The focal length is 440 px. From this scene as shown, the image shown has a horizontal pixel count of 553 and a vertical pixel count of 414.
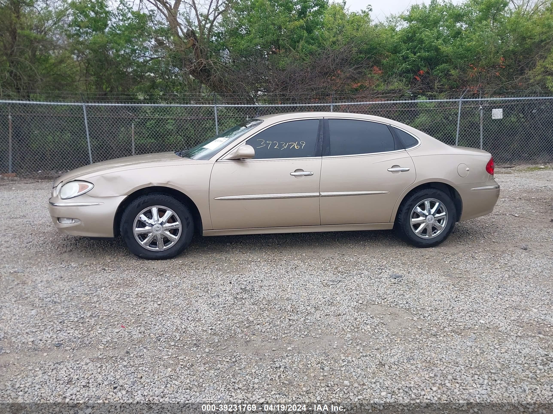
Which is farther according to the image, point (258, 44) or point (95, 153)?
point (258, 44)

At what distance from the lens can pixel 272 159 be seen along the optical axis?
4988mm

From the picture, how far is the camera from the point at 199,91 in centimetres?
1280

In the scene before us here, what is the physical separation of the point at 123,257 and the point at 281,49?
32.4ft

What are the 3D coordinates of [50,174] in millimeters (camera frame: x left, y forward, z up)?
(5500, 10781, 792)

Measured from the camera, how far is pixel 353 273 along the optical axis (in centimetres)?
450

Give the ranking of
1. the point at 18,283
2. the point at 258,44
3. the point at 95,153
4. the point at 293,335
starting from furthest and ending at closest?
the point at 258,44, the point at 95,153, the point at 18,283, the point at 293,335

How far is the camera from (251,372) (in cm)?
281

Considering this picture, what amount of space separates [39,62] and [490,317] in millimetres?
12754

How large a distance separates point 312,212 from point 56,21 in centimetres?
1066

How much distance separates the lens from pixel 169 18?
44.1ft

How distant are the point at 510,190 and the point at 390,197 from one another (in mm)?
5079

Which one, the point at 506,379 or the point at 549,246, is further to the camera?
the point at 549,246

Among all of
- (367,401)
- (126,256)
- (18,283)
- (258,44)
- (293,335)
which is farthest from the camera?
(258,44)

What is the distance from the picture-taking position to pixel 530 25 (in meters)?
12.4

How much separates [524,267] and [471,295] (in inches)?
44.7

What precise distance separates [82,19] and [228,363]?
12.3 meters

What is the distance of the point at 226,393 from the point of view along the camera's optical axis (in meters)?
2.60

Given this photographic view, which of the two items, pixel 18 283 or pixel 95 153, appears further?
pixel 95 153

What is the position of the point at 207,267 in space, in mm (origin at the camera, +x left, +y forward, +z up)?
(730, 4648, -642)

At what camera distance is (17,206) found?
7.75 meters

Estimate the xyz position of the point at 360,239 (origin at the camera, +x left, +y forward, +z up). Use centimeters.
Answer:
(-108, 567, -42)

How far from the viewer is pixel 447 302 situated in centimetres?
379
